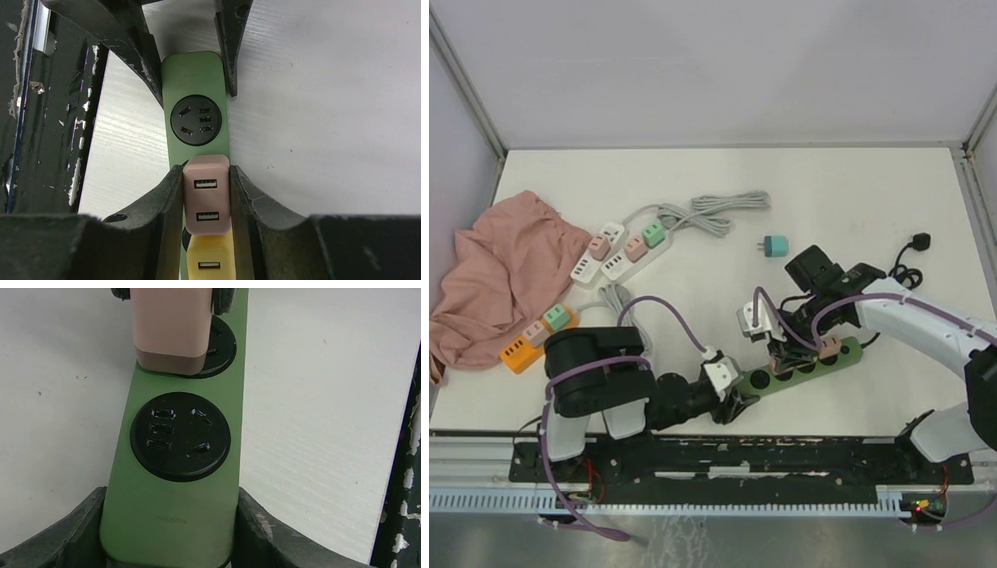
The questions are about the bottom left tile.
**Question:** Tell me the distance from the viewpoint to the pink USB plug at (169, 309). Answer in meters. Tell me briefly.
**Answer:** It's roughly 0.107 m from the lens.

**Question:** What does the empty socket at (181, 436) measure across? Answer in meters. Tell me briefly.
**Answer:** 0.036 m wide.

